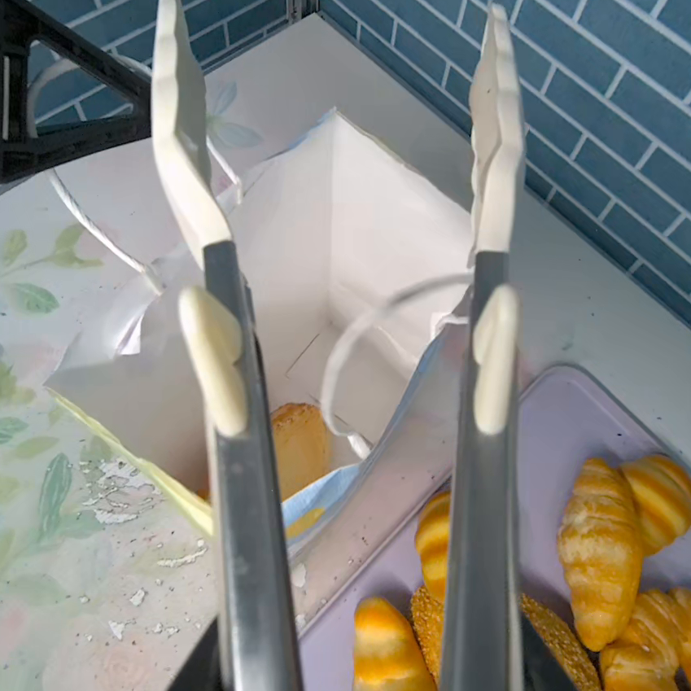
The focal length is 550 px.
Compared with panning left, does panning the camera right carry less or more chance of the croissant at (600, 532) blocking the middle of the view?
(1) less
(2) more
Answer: 2
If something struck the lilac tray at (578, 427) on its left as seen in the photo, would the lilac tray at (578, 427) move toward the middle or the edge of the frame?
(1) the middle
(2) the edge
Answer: 2
